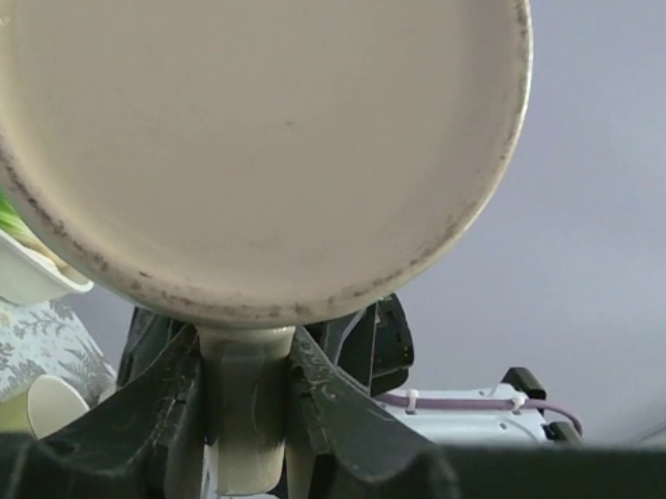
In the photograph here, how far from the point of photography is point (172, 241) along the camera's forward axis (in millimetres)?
76

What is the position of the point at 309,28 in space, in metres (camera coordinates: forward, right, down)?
(0.081, -0.003, -0.029)

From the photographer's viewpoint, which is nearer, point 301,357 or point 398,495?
point 398,495

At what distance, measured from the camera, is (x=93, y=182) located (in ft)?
0.24

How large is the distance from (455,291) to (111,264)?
83.2cm

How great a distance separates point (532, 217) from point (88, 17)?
0.84 metres

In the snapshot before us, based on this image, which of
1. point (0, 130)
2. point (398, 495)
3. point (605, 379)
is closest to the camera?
point (398, 495)

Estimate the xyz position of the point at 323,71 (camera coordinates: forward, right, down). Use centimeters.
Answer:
(8.1, -0.1, -2.4)

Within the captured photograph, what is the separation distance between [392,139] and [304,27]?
1.9cm

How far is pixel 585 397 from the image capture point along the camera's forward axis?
36.75 inches

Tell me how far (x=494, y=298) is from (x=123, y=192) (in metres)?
0.85

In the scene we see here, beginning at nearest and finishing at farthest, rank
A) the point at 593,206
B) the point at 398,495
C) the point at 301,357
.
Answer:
the point at 398,495 → the point at 301,357 → the point at 593,206

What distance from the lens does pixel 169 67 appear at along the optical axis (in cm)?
7.6

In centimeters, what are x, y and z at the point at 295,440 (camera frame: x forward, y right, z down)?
(11.3, -0.7, 3.6)

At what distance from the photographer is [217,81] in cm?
7.8

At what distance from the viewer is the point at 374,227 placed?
8.2cm

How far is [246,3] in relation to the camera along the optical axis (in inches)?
3.11

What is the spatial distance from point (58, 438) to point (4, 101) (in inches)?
1.74

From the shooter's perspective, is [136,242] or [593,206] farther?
[593,206]

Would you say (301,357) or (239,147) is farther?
(301,357)

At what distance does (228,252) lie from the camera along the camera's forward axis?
0.08 m

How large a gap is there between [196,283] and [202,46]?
0.101 ft

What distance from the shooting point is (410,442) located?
0.08m
